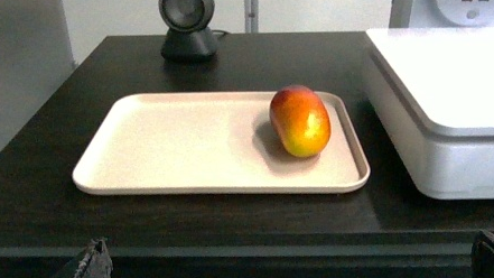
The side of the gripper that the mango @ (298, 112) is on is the right.
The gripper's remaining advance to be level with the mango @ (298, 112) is 35.0 cm.
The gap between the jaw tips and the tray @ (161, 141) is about 44.3 cm.
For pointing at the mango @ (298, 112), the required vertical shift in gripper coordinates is down.
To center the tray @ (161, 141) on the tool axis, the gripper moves 10.8 cm to the left and 19.6 cm down.
